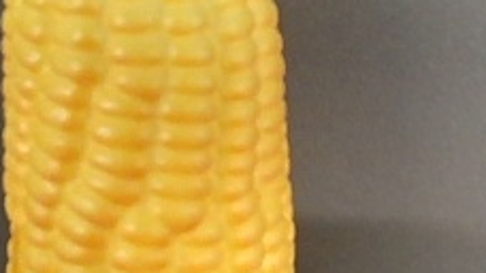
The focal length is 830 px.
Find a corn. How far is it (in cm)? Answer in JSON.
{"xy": [148, 193], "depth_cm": 11.2}
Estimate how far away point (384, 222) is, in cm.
16.0
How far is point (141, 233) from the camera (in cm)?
11.3
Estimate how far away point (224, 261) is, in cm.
11.7
